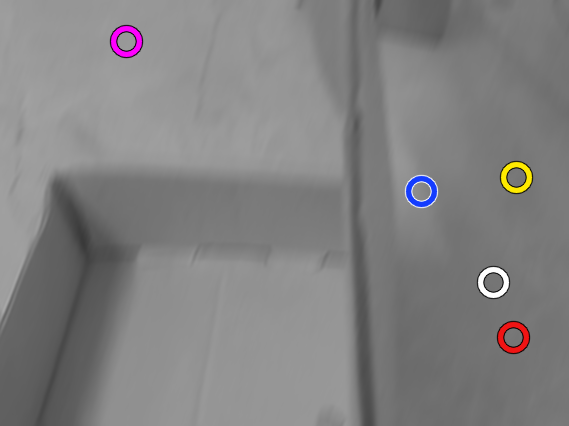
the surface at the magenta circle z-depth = 33 centimeters
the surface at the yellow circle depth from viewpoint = 30 centimeters
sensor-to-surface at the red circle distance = 26 centimeters
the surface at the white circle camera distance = 27 centimeters
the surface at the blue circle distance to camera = 29 centimeters
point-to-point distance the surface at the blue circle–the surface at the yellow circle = 4 centimeters
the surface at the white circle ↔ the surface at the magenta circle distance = 18 centimeters
